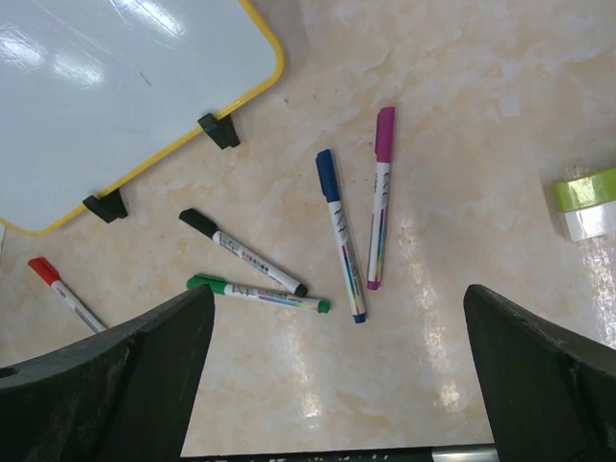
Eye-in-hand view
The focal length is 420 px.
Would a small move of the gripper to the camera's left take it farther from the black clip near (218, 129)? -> No
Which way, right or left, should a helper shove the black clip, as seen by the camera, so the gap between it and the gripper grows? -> Left
